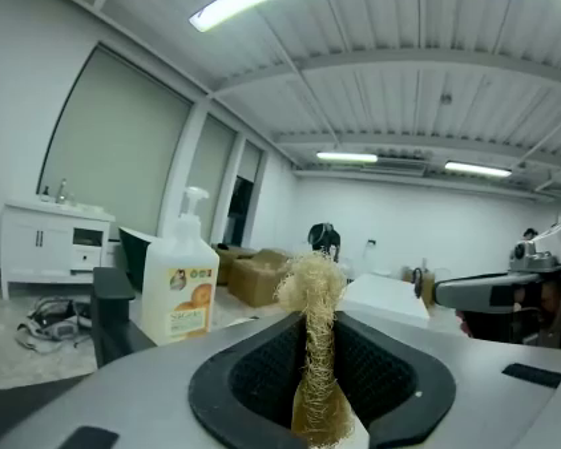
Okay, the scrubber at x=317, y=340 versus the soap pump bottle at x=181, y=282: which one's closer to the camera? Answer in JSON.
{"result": "scrubber"}
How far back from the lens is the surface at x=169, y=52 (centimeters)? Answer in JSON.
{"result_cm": 192.6}
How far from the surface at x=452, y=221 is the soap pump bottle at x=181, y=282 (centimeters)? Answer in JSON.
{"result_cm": 481.8}
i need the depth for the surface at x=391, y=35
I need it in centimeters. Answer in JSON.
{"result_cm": 124.1}
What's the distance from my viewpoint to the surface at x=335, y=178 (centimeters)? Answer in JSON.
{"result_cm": 469.6}
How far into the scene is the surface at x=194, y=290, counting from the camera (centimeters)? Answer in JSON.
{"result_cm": 28.1}
